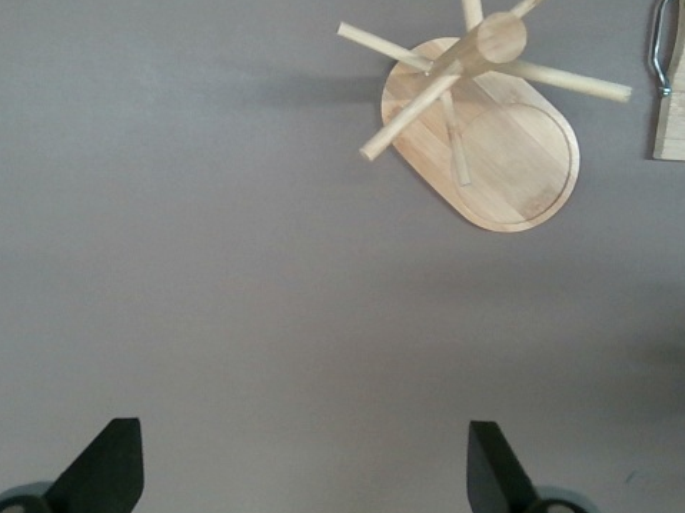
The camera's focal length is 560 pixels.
What is the Euclidean distance between the surface at column 475, row 125 and the surface at column 521, row 93 (m)? -> 0.053 metres
Is it the surface at column 152, row 290 or the surface at column 448, row 125 that's farther from the camera? -> the surface at column 152, row 290
I need to know if the surface at column 409, row 252 is closer than 0.25 metres to the camera. True or false? -> false
Depth reading at the surface at column 13, row 206 (m)? -> 0.575 metres
Estimate the real-world distance between the surface at column 13, row 206 and the surface at column 448, row 125. Report lengths in m. -> 0.455 metres
How far is it from the surface at column 359, row 23 over to the surface at column 409, row 252 (m)? -> 0.234 metres
How far is the surface at column 475, row 125 from where the picture was taken (m)? -> 0.544 metres
